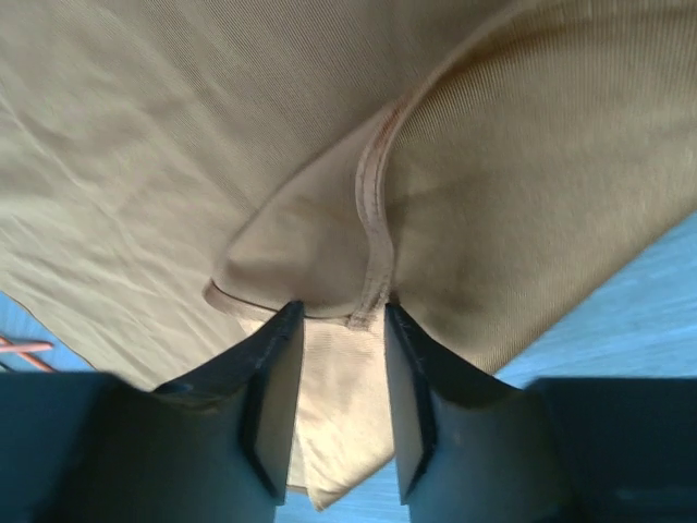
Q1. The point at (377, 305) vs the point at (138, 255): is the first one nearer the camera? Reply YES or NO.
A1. YES

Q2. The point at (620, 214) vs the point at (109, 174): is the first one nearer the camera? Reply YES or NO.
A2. YES

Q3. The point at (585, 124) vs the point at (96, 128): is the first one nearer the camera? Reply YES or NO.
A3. YES

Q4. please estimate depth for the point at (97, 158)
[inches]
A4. 7.0 in

